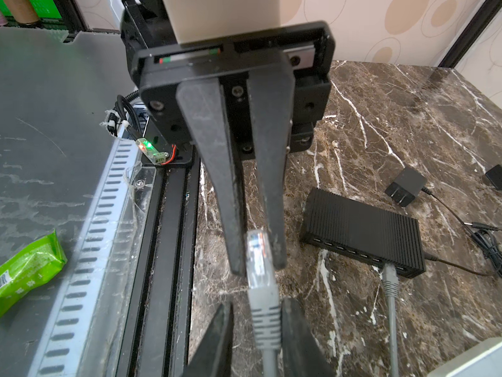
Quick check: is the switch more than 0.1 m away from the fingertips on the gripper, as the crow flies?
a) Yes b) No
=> a
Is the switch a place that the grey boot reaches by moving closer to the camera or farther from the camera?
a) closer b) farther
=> b
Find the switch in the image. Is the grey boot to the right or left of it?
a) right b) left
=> b
